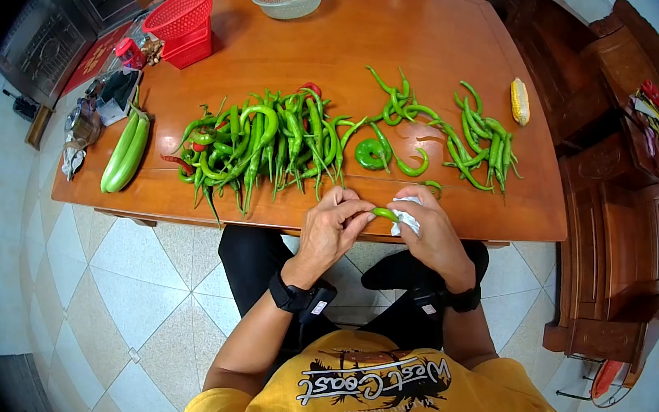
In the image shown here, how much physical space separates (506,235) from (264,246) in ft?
1.49

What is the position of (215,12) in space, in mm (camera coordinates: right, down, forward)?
(-364, -596, 538)

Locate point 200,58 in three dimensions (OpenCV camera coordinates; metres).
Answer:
(-0.302, -0.339, 0.447)

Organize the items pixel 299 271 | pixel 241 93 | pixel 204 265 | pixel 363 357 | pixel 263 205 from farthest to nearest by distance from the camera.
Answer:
1. pixel 204 265
2. pixel 241 93
3. pixel 263 205
4. pixel 299 271
5. pixel 363 357

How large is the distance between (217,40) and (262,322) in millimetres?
609

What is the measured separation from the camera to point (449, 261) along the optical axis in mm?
276

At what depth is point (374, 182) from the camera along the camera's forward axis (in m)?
0.38

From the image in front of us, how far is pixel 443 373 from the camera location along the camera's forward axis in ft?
0.69

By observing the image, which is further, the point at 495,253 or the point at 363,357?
the point at 495,253

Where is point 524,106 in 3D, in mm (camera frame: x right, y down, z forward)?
(421, -223, 390)

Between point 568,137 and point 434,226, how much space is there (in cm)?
123.4

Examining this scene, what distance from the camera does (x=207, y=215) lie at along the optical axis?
1.198 feet

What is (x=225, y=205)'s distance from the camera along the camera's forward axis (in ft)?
1.22

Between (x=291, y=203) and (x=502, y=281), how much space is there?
1.06 metres

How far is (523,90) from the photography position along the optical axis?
0.40 metres

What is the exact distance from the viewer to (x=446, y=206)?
372 millimetres

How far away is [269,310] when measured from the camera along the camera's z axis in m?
0.30

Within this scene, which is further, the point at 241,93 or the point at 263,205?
the point at 241,93

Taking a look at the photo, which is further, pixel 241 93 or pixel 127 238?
pixel 127 238

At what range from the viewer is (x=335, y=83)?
0.42 meters

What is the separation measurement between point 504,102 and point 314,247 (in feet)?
1.72

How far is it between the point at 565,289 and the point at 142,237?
80.98 inches

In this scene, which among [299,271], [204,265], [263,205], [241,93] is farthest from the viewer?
[204,265]
